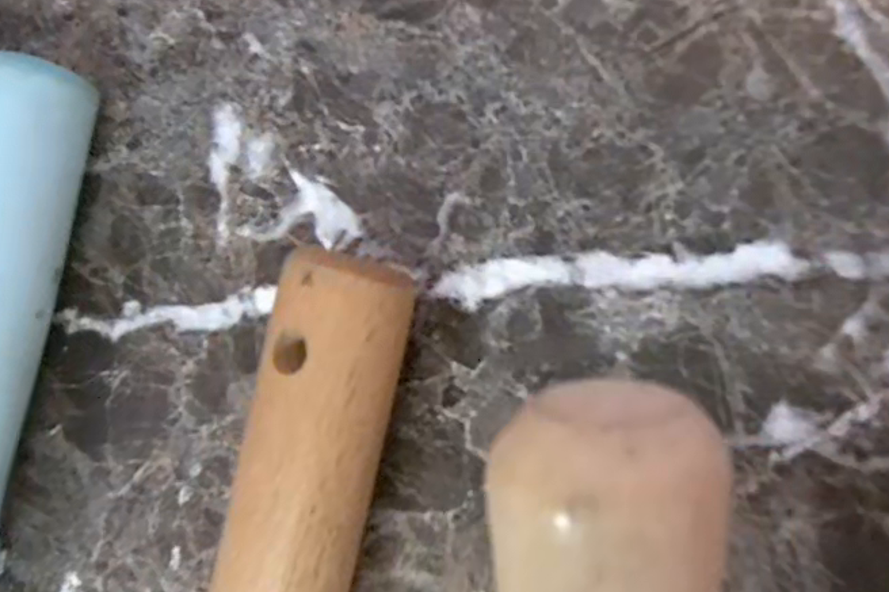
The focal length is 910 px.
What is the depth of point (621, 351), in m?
0.155
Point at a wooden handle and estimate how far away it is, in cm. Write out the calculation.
Location: (305, 451)
Edges: (232, 494), (364, 524)
Size in the image = √((364 - 232)² + (524 - 494)²) = 135 px
Actual size ≈ 2.2 cm
Depth = focal length · actual size / size in the image = 910 · 2.2 / 135 = 14.8 cm
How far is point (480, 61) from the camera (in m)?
0.171
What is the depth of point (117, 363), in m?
0.193
